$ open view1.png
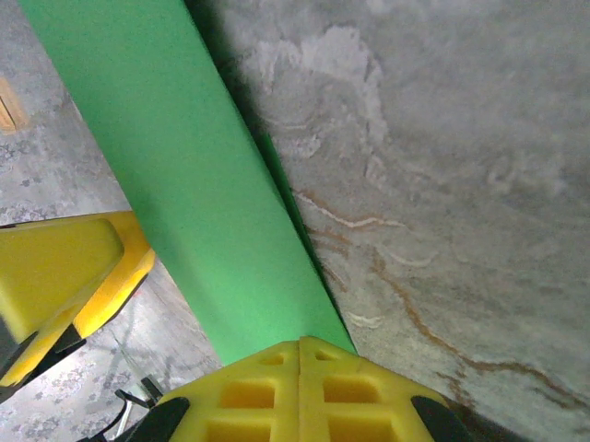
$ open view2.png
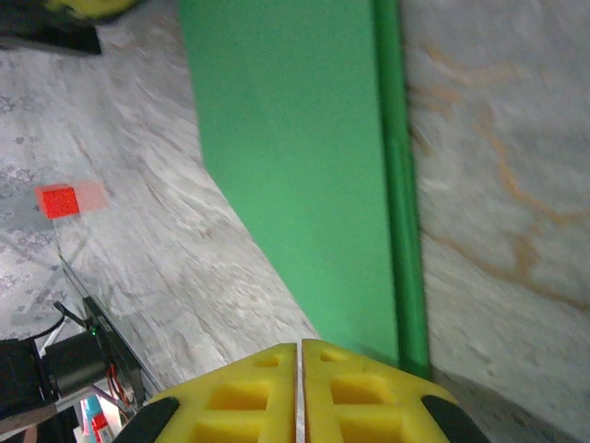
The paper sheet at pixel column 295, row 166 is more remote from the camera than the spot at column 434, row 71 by 0.036 meters.
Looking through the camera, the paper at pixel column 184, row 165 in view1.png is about 0.092 meters away.
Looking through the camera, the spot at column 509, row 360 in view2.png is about 0.074 meters away.
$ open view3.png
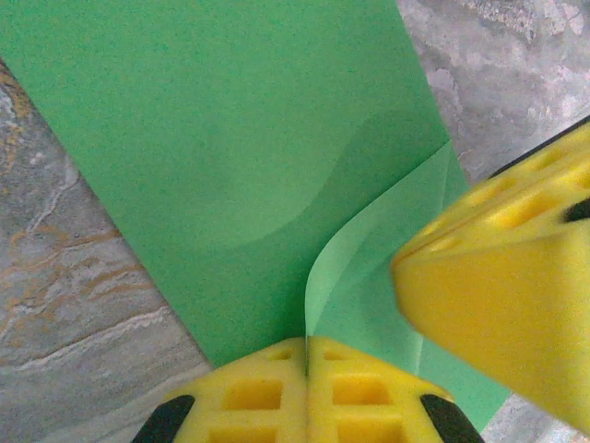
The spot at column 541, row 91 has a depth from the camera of 0.145 meters.
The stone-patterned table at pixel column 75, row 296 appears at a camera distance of 0.071 meters.
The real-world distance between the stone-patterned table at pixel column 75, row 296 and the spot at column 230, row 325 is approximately 0.033 meters.
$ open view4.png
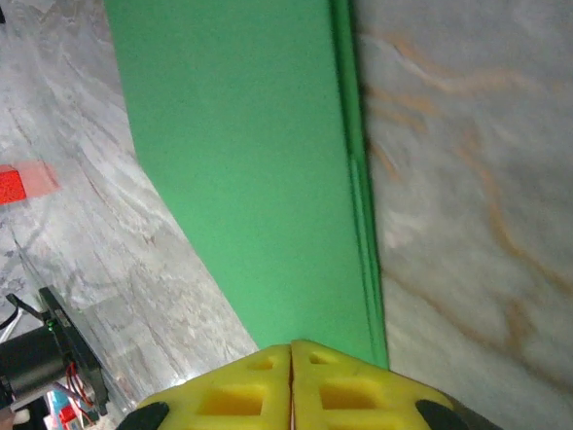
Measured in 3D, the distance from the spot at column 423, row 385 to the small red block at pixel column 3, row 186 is 0.422 meters.
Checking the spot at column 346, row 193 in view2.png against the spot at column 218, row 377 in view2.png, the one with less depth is the spot at column 218, row 377 in view2.png.
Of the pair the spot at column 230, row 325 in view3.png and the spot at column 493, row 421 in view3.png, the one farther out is the spot at column 493, row 421 in view3.png.
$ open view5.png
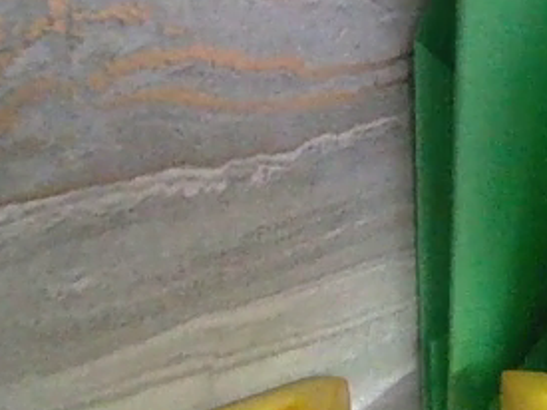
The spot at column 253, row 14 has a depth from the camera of 0.070 meters.
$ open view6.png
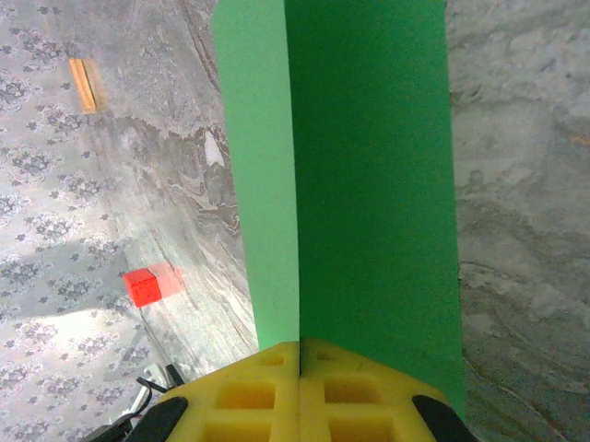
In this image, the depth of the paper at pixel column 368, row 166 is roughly 0.083 meters.
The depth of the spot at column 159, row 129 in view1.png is 0.093 meters.
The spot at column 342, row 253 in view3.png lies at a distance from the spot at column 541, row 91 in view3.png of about 0.115 meters.
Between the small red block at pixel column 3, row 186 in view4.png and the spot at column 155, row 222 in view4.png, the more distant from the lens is the small red block at pixel column 3, row 186 in view4.png.
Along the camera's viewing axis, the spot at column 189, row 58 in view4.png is 0.094 meters out.
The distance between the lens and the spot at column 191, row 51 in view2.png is 0.137 meters.
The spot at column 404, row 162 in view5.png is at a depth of 0.087 meters.
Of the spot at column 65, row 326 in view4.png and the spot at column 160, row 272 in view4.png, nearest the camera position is the spot at column 160, row 272 in view4.png.
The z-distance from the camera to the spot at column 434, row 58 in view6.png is 0.069 meters.
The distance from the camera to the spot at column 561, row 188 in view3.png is 0.062 meters.
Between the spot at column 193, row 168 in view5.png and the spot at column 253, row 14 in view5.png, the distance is 0.015 meters.
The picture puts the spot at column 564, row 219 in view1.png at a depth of 0.038 meters.
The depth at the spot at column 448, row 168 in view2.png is 0.074 meters.
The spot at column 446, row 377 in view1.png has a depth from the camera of 0.061 meters.
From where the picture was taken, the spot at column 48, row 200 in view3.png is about 0.069 meters away.
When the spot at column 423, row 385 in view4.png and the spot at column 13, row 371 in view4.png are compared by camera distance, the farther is the spot at column 13, row 371 in view4.png.
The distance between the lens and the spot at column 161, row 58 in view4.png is 0.103 meters.
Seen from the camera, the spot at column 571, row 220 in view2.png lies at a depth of 0.060 meters.
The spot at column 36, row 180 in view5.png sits 0.065 meters from the camera.
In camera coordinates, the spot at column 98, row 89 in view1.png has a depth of 0.113 meters.
